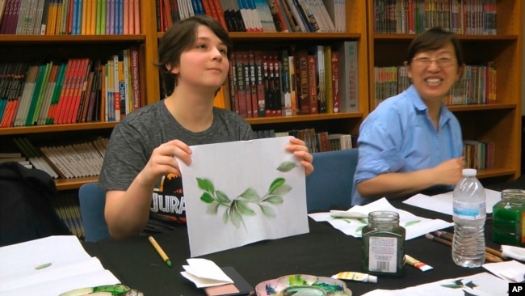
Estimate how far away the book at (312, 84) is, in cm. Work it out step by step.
Edges: (311, 54), (313, 113)
True size ≈ 29.9 cm
Size in the image = √((313 - 311)² + (113 - 54)²) = 59 px
Focal length ≈ 520 px
Distance from the camera = focal length × true size / size in the image = 520 × 29.9 / 59 = 263.5 cm
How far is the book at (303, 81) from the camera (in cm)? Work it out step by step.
Edges: (301, 50), (304, 113)
True size ≈ 32.1 cm
Size in the image = √((304 - 301)² + (113 - 50)²) = 63 px
Distance from the camera = focal length × true size / size in the image = 520 × 32.1 / 63 = 265.0 cm
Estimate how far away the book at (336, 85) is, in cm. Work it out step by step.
Edges: (334, 50), (336, 112)
True size ≈ 32.2 cm
Size in the image = √((336 - 334)² + (112 - 50)²) = 62 px
Distance from the camera = focal length × true size / size in the image = 520 × 32.2 / 62 = 270.1 cm
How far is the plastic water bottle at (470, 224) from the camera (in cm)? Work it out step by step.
Edges: (470, 168), (468, 268)
True size ≈ 19.2 cm
Size in the image = √((470 - 468)² + (268 - 168)²) = 100 px
Distance from the camera = focal length × true size / size in the image = 520 × 19.2 / 100 = 99.8 cm
